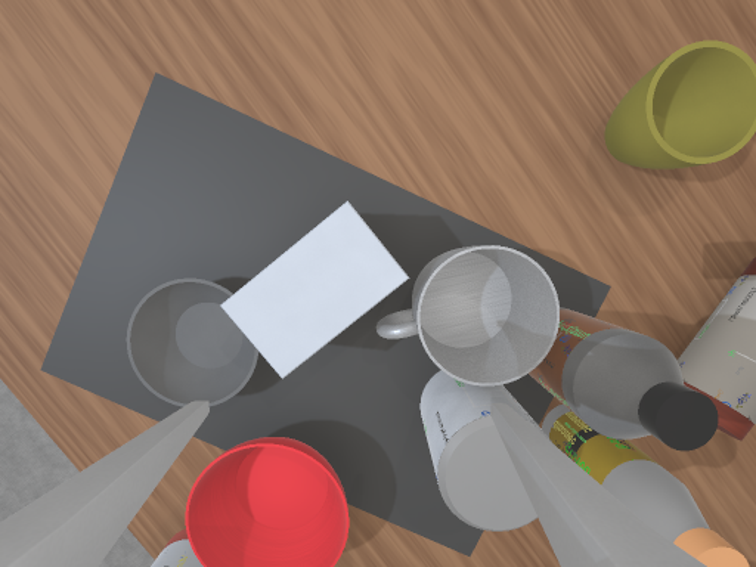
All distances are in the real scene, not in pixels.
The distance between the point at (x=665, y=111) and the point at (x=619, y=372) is 22.8 cm.
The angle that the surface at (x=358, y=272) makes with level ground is 0 deg.
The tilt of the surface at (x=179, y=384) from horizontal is 56 deg.
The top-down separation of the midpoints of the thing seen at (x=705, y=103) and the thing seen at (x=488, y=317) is 19.3 cm.
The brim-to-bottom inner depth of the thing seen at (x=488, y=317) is 7.8 cm.
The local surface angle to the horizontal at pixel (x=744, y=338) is 50 deg.
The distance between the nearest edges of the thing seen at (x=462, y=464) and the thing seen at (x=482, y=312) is 0.8 cm.
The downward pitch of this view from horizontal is 84 deg.
